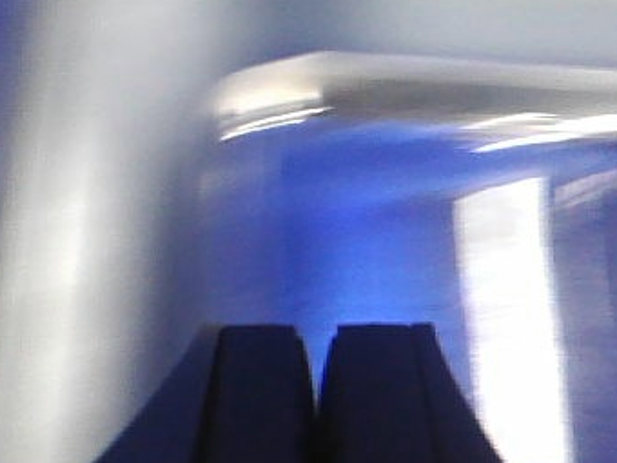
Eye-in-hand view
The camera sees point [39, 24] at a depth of 0.29 meters.
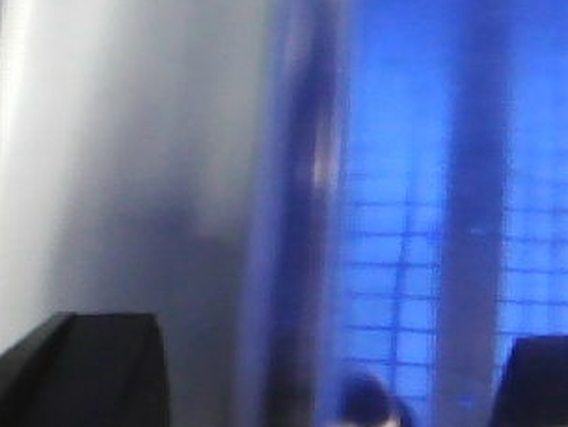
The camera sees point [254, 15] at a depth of 0.16 meters.
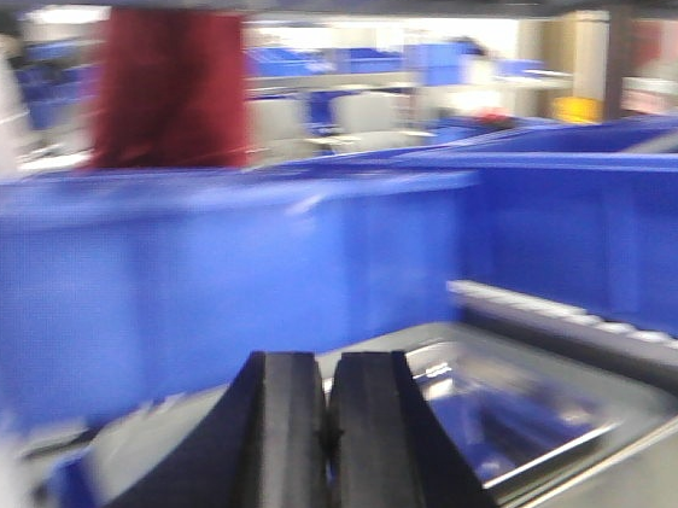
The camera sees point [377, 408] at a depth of 0.10 meters.
